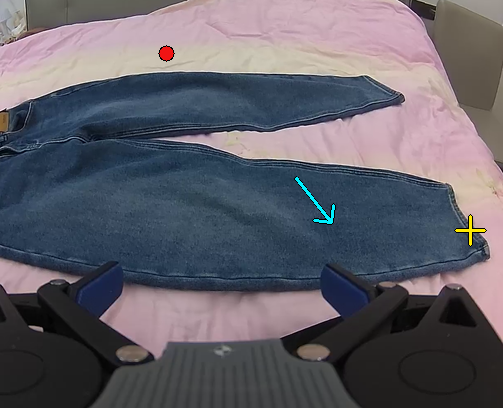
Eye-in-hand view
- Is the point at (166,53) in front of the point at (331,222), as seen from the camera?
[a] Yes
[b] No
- b
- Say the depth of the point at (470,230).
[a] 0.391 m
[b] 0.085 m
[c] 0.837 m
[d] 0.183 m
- a
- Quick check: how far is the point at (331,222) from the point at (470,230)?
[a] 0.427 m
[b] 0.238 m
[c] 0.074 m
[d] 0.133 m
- b
